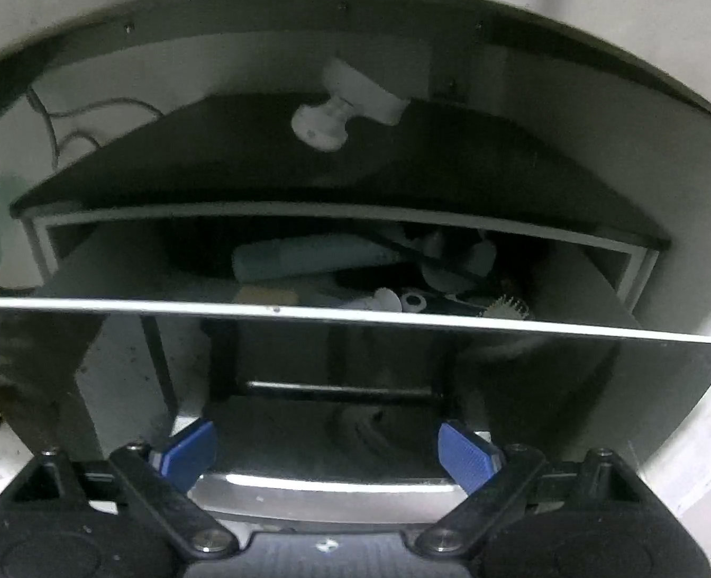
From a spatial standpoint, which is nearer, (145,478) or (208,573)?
(208,573)

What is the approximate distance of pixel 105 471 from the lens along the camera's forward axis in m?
0.07

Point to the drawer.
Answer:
(331, 371)

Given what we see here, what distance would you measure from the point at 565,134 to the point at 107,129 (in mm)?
684

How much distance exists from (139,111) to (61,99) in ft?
0.58

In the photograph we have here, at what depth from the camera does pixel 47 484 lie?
6.2 cm

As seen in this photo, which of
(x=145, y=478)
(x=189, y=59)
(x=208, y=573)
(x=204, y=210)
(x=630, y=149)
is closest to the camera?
(x=208, y=573)

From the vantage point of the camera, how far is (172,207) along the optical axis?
0.630 ft

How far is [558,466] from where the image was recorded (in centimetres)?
7.9

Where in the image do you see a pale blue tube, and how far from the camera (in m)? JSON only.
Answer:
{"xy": [310, 258], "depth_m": 0.326}

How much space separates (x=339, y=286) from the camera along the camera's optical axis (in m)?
0.34

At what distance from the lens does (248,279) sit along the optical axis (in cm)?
32.7

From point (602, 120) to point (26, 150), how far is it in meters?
0.92

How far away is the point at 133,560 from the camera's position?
0.136 ft

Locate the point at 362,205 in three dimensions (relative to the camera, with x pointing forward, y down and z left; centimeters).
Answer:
(19.8, -4.3, -0.4)

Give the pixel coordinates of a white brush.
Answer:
[506, 310]

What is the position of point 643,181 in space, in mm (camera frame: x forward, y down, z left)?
(247, -94, -234)

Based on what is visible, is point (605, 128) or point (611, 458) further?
point (605, 128)

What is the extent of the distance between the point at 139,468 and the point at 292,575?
0.05 metres

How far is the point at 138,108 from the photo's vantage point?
1.733 ft
